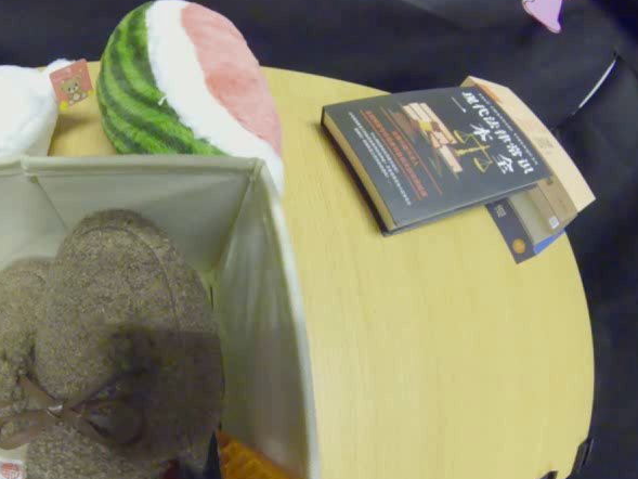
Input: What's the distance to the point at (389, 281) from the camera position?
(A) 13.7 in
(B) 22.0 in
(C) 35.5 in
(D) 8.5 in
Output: A
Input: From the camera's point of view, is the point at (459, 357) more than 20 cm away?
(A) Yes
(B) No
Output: A
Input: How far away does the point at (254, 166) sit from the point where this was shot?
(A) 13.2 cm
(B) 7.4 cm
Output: A
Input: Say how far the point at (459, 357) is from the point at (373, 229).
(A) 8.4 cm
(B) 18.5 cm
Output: B
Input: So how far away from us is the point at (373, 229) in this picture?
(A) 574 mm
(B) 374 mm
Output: B
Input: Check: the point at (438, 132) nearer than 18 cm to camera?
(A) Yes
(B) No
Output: B
